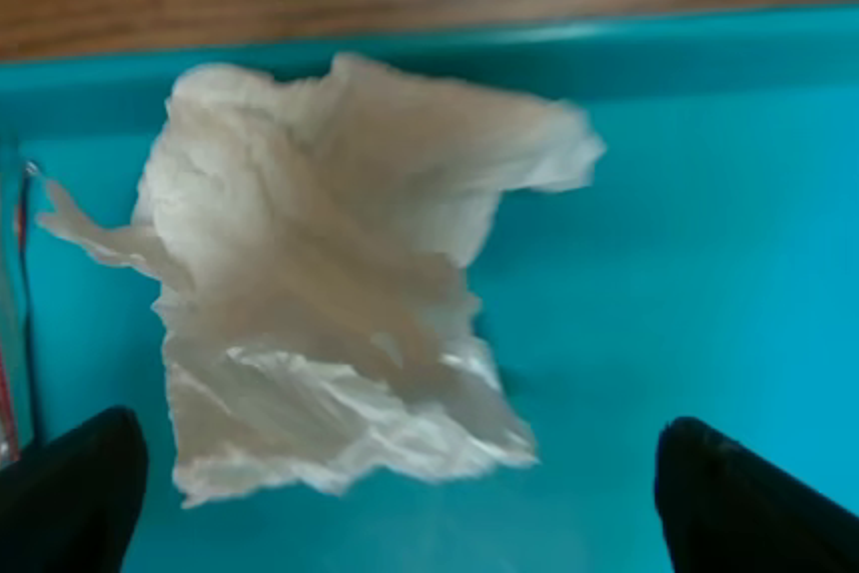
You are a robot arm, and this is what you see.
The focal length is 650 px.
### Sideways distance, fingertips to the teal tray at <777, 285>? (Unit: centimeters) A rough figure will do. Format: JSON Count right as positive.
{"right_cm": 8}

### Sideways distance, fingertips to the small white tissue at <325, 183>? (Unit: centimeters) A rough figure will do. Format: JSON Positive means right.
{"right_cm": -1}

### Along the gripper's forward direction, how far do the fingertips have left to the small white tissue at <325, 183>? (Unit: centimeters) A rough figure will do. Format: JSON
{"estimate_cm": 2}

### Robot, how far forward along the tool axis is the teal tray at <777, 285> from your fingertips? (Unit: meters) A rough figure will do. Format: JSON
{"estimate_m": 0.04}

